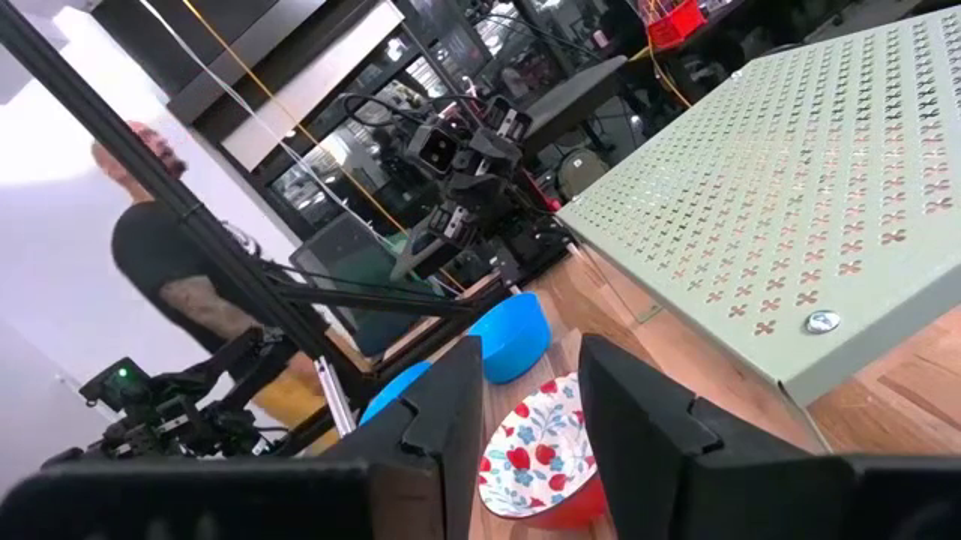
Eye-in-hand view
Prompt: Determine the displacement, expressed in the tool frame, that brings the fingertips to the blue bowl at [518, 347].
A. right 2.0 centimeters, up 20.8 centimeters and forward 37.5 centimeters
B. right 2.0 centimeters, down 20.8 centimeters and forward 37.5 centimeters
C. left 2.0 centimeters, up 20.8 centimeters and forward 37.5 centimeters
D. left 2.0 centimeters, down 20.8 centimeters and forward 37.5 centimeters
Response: B

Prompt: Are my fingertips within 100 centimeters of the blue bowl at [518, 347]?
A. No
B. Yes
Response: B

